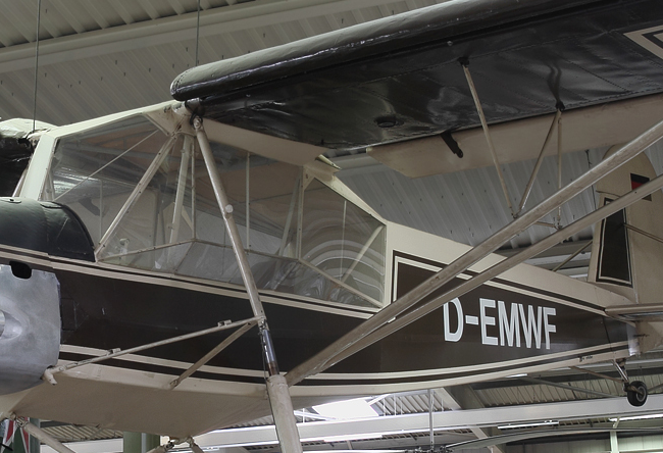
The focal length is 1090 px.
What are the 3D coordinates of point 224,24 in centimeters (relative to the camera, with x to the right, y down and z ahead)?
(-88, -165, 908)

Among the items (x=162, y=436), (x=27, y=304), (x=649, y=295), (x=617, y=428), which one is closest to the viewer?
(x=27, y=304)

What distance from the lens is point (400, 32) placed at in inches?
208

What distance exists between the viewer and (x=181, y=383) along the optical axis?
18.8 feet

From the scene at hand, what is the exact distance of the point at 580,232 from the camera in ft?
43.0

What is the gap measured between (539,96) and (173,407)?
2.62 m

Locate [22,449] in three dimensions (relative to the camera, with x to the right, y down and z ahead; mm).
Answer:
(-2904, 2098, 9970)

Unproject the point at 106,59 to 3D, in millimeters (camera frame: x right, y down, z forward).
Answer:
(-2027, -1503, 9827)

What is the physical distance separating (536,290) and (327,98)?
8.59ft

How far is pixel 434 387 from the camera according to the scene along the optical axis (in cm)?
707

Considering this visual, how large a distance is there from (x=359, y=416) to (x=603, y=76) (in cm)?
1767

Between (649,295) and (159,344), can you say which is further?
(649,295)

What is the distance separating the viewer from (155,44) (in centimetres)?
938

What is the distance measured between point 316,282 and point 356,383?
0.68 meters

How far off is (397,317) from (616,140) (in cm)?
173

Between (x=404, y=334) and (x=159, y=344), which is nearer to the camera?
(x=159, y=344)

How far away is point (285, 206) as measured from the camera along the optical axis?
6.41m

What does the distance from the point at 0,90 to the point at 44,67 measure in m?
0.64

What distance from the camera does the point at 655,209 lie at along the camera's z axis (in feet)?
27.9

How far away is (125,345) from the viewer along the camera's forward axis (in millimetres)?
5459

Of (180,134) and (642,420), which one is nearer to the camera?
(180,134)

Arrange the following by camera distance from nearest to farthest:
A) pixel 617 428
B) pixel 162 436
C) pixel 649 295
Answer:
pixel 162 436 < pixel 649 295 < pixel 617 428

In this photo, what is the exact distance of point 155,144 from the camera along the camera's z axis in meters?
5.88
